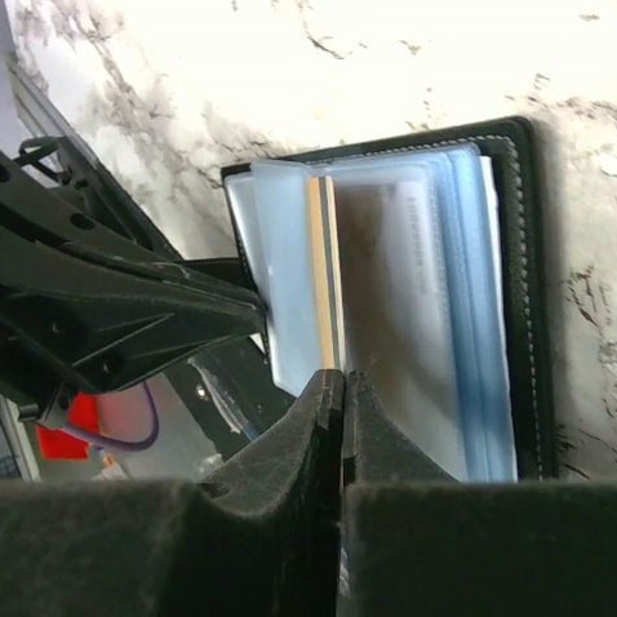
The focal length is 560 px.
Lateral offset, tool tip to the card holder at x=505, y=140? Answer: For the card holder at x=505, y=140: 35 mm to the right.
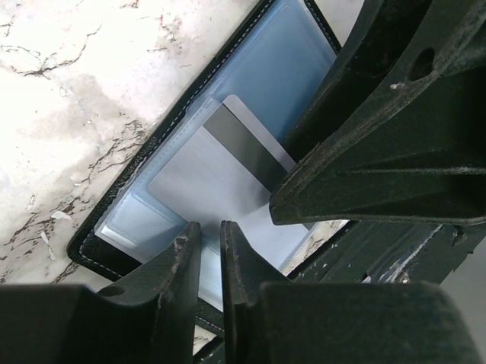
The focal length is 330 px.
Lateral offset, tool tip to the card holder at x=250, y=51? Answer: For the card holder at x=250, y=51: 18 mm to the right.
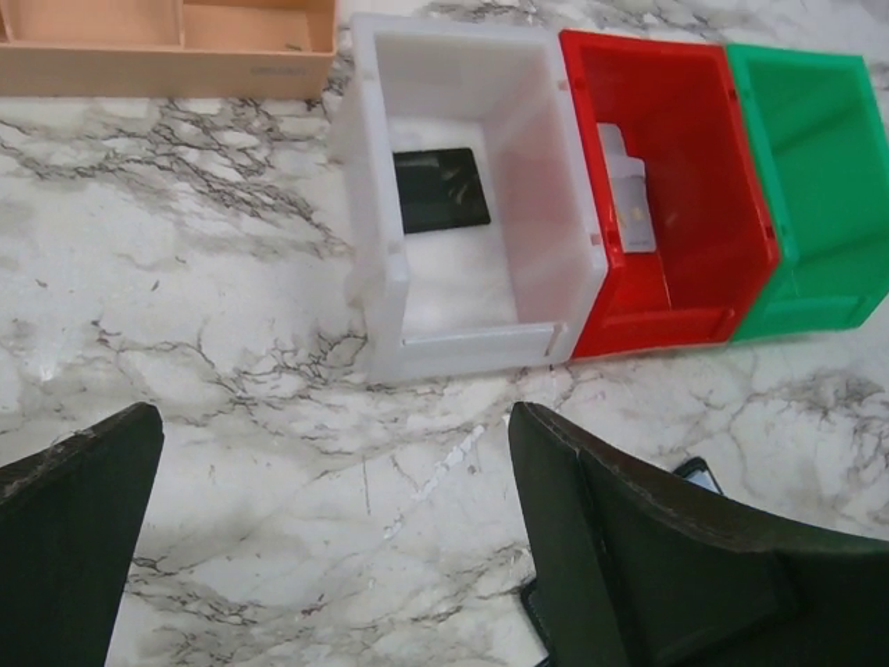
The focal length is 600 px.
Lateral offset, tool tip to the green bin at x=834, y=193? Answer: For the green bin at x=834, y=193: 337 mm to the right.
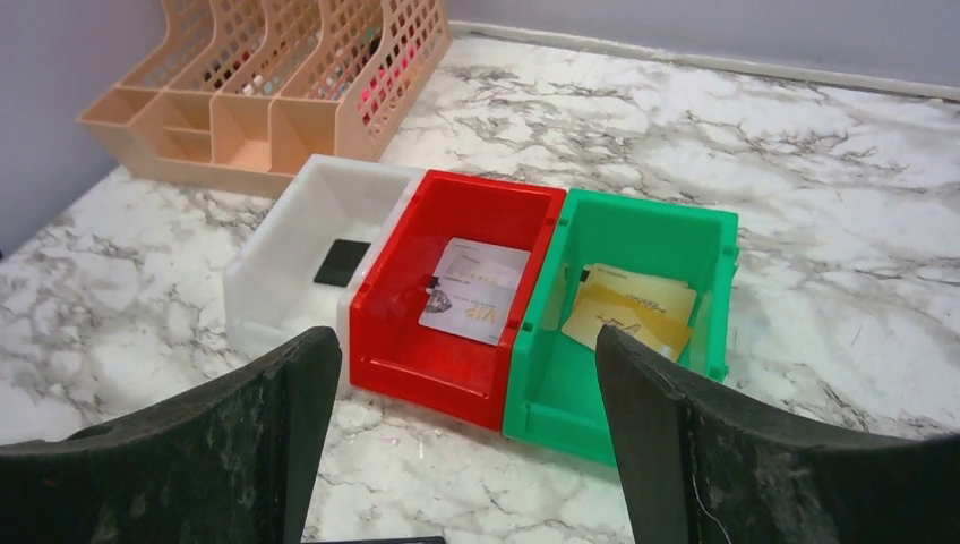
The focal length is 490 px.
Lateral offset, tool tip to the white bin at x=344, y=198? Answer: For the white bin at x=344, y=198: 127 mm to the left.
